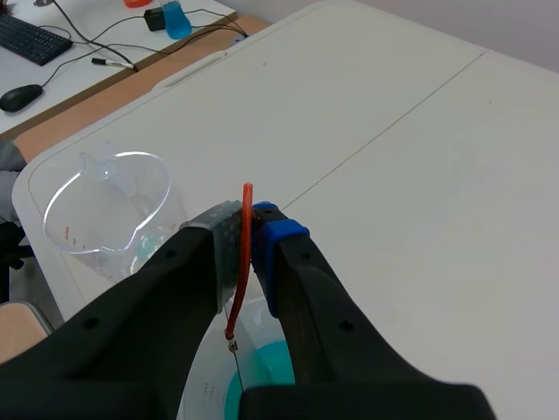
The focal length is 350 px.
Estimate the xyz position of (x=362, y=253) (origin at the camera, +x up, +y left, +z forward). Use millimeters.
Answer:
(-38, -72, 305)

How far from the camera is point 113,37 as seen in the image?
1.002m

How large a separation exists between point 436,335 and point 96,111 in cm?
85.8

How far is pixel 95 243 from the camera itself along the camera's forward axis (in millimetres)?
288

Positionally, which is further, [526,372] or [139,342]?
[526,372]

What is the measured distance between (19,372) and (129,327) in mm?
17

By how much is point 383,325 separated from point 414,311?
0.028 m

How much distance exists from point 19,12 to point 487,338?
1.603 metres

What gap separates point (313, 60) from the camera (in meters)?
0.467

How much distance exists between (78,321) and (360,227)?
278 mm

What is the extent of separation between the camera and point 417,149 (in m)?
0.362

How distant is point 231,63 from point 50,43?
833 mm

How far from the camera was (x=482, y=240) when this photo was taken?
29.7cm

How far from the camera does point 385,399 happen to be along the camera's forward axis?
0.139 feet

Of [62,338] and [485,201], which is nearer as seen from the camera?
[62,338]

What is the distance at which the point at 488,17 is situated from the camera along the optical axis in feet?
1.707

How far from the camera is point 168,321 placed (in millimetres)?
80

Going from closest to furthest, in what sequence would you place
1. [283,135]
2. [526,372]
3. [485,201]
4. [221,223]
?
[221,223], [526,372], [485,201], [283,135]

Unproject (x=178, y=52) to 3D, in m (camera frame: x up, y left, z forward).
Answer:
(0.421, 0.270, 0.929)

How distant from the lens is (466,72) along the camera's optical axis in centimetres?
41.6

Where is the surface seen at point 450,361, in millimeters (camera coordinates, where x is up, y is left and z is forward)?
(-109, -123, 249)

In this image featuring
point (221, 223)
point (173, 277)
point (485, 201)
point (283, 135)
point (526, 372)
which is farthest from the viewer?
point (283, 135)

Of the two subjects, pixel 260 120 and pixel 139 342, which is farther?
pixel 260 120
